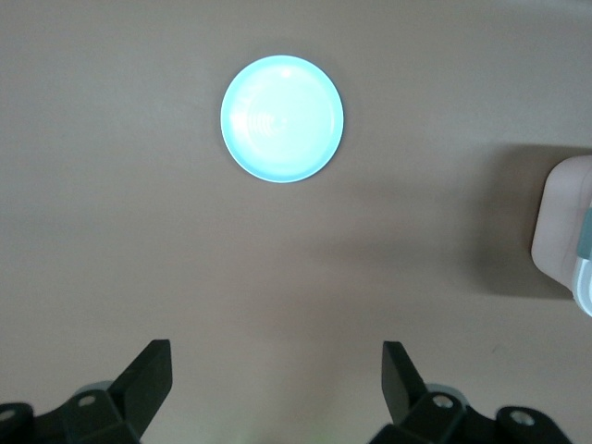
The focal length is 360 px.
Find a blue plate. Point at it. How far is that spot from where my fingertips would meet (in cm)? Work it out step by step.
Where the fingertips would meet: at (276, 361), depth ≈ 16.4 cm
Blue plate: at (282, 120), depth ≈ 55.0 cm
Forward = object depth - fingertip depth = 55.0 - 16.4 = 38.6 cm
Right of the fingertips ≈ -1.5 cm
Down from the fingertips ≈ -22.4 cm
Distance = sqrt(forward^2 + right^2 + down^2) = sqrt(38.6^2 + (-1.5)^2 + (-22.4)^2) = 44.7 cm
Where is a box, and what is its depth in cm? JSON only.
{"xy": [566, 231], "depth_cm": 49.9}
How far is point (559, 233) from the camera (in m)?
0.516
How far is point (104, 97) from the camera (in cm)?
54.8
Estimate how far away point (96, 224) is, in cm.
59.0
